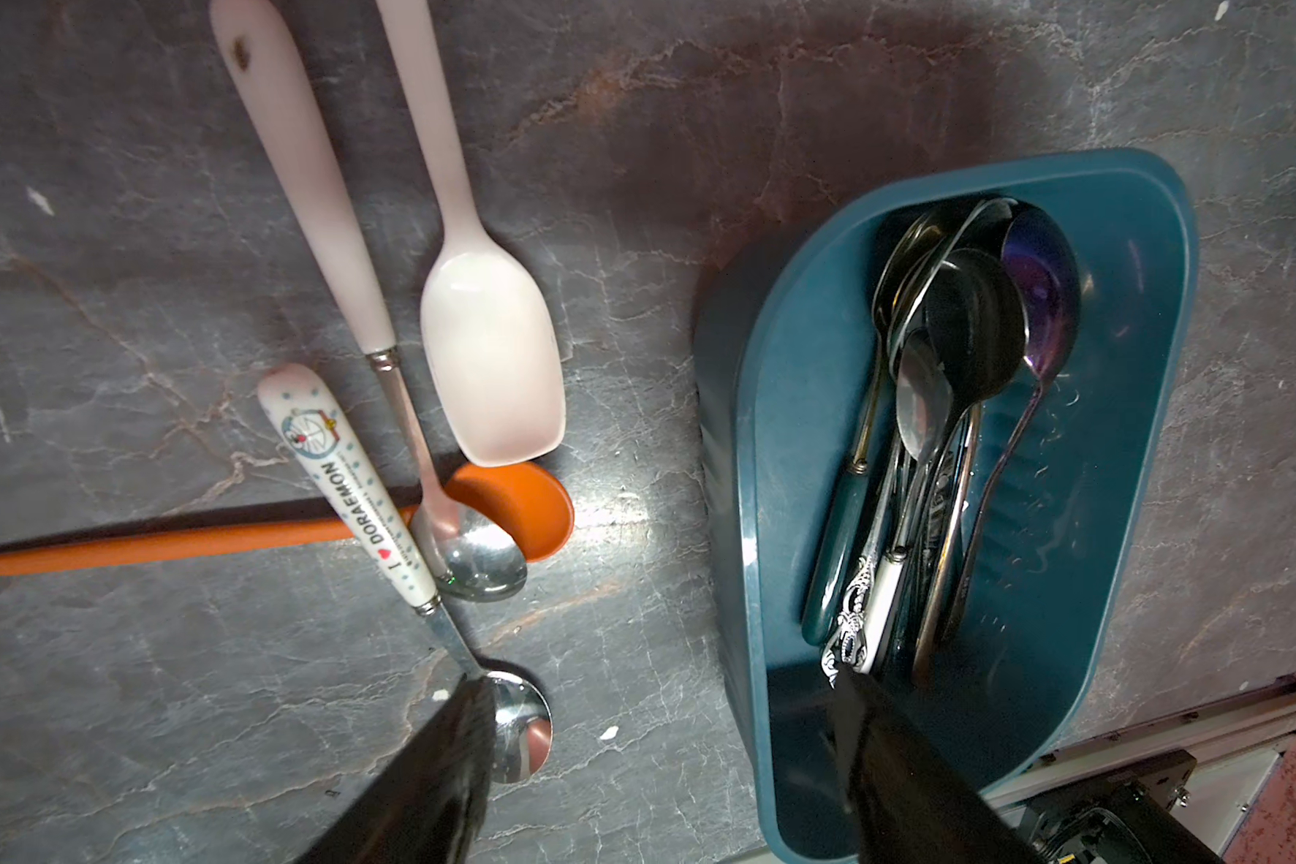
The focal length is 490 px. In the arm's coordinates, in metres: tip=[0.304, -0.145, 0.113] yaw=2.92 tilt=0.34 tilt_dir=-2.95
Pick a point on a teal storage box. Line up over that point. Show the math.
Teal storage box: at (796, 350)
Spot straight below the gripper: (583, 477)
Error right in the picture ≈ 0.086 m
Error up in the picture ≈ 0.041 m
Picture right, in the arm's axes = (cos(yaw), sin(yaw)) = (cos(2.92), sin(2.92)) = (-0.976, 0.220)
Picture up, in the arm's axes = (-sin(yaw), cos(yaw)) = (-0.220, -0.976)
Move = error right × picture right + error up × picture up = 0.086 × (-0.976, 0.220) + 0.041 × (-0.220, -0.976) = (-0.093, -0.021) m
New position = tip + move = (0.304, -0.145) + (-0.093, -0.021) = (0.211, -0.166) m
Distance to move = √((-0.093)² + (-0.021)²) = 0.095 m
Lined up already (within 0.02 m)? 0.095 ≥ 0.02, so no
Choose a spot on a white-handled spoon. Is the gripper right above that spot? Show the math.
White-handled spoon: at (299, 402)
Spot straight below the gripper: (583, 477)
Error right in the picture ≈ -0.075 m
Error up in the picture ≈ 0.043 m
Picture right, in the arm's axes = (cos(yaw), sin(yaw)) = (cos(2.92), sin(2.92)) = (-0.976, 0.220)
Picture up, in the arm's axes = (-sin(yaw), cos(yaw)) = (-0.220, -0.976)
Move = error right × picture right + error up × picture up = -0.075 × (-0.976, 0.220) + 0.043 × (-0.220, -0.976) = (0.064, -0.058) m
New position = tip + move = (0.304, -0.145) + (0.064, -0.058) = (0.368, -0.203) m
Distance to move = √(0.064² + (-0.058)²) = 0.086 m
Lined up (within 0.02 m)? 0.086 ≥ 0.02, so no
